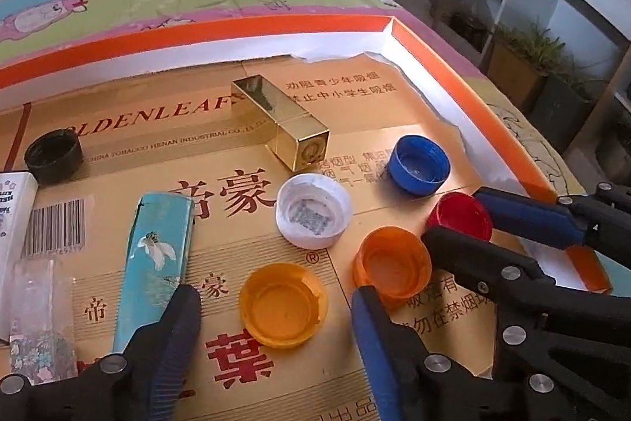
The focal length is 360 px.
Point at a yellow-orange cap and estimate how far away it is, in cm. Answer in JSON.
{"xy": [284, 305], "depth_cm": 12.7}
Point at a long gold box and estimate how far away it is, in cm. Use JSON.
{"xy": [283, 129], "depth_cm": 15.6}
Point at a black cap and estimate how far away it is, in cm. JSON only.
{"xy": [53, 156], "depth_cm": 15.1}
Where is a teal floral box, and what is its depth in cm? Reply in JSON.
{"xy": [155, 267], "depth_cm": 12.1}
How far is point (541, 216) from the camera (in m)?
0.124
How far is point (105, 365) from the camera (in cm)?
7.4
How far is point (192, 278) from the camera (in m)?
0.132
